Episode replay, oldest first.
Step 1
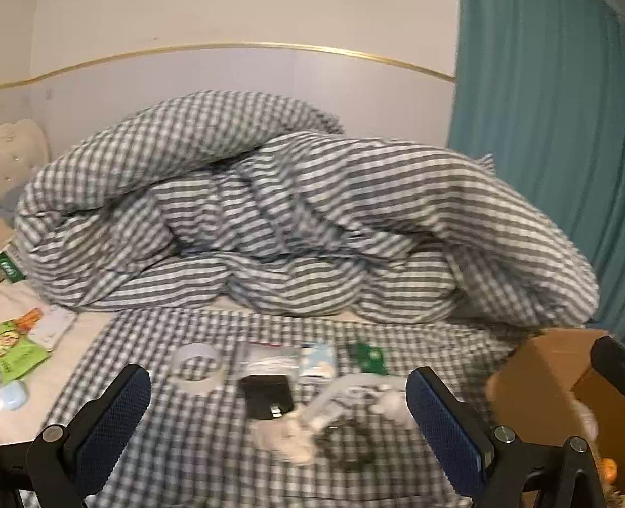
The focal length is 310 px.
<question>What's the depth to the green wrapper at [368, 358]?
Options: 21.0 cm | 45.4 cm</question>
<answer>45.4 cm</answer>
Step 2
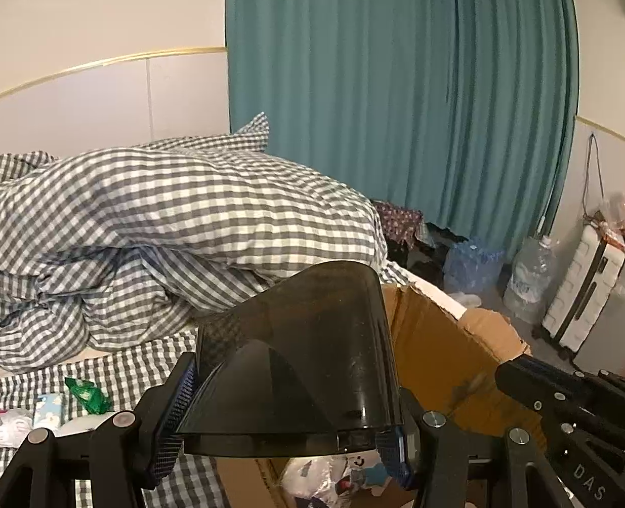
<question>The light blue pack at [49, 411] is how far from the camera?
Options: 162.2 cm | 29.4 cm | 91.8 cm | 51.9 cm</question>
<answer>29.4 cm</answer>
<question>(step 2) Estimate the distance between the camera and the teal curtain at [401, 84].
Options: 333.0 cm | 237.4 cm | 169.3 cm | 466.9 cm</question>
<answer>169.3 cm</answer>
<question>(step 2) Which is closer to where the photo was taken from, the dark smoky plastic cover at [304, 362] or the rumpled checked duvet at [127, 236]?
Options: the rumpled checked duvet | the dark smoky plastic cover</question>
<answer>the dark smoky plastic cover</answer>
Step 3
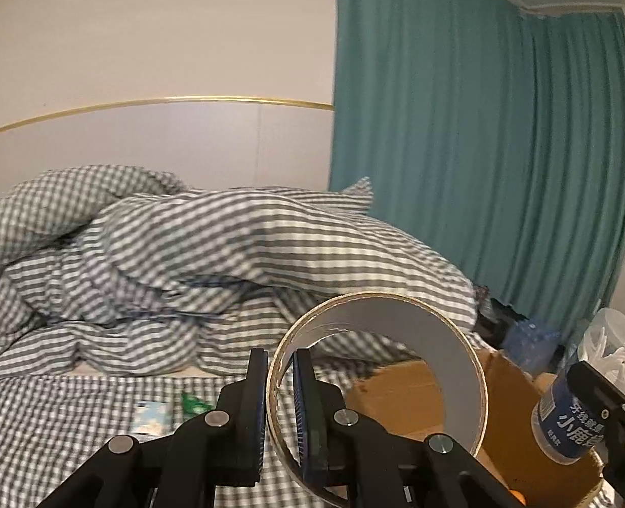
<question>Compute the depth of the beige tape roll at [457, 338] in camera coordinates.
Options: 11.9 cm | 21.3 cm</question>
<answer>11.9 cm</answer>
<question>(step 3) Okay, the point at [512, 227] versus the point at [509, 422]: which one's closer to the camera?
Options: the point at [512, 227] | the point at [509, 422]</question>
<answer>the point at [509, 422]</answer>
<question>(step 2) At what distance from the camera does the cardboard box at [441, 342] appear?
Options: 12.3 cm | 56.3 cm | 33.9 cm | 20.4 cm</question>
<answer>33.9 cm</answer>
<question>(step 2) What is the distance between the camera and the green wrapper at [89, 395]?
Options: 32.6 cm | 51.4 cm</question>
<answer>32.6 cm</answer>
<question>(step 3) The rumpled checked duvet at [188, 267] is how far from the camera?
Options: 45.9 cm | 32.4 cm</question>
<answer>45.9 cm</answer>
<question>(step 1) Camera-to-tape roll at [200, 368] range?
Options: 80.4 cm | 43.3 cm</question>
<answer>43.3 cm</answer>
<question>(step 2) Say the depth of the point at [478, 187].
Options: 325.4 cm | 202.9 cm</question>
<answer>202.9 cm</answer>
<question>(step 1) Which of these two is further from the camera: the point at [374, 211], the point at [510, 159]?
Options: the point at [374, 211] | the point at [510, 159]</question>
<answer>the point at [510, 159]</answer>
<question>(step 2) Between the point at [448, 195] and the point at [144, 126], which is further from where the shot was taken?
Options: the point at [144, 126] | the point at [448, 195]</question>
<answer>the point at [448, 195]</answer>
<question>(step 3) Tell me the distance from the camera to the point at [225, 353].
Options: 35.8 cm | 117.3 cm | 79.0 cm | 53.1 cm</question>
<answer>53.1 cm</answer>
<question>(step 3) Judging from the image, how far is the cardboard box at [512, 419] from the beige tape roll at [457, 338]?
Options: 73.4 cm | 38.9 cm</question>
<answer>38.9 cm</answer>
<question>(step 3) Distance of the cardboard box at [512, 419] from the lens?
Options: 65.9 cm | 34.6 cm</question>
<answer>34.6 cm</answer>
